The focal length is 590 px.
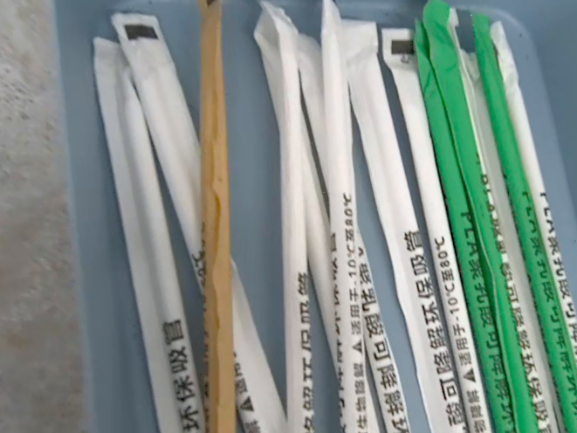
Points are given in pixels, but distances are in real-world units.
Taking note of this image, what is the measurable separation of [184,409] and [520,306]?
112 millimetres

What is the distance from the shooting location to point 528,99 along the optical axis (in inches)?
8.72

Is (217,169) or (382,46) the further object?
(382,46)

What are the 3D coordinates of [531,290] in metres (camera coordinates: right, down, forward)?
(0.085, 0.024, 0.195)

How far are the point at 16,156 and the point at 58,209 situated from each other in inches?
0.71

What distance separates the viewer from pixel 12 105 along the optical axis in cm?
17.9

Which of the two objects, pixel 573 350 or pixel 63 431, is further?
pixel 573 350

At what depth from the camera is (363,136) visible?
0.632 feet

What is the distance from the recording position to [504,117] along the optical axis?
0.668 feet

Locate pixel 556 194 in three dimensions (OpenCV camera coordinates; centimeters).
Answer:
(10.4, -0.8, 21.5)

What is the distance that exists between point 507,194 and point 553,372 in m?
0.059

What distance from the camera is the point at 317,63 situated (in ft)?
0.637

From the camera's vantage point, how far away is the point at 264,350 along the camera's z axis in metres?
0.175

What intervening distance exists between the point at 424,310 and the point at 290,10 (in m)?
0.104

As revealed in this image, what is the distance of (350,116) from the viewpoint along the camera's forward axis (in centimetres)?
19.0

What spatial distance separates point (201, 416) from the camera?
0.539 ft

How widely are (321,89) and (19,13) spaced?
90 millimetres

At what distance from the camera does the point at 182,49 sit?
0.627 ft

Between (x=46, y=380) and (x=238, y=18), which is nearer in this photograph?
(x=46, y=380)

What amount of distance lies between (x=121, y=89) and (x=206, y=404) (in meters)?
0.089

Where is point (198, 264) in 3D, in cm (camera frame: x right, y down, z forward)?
(-2.4, 1.3, 17.2)
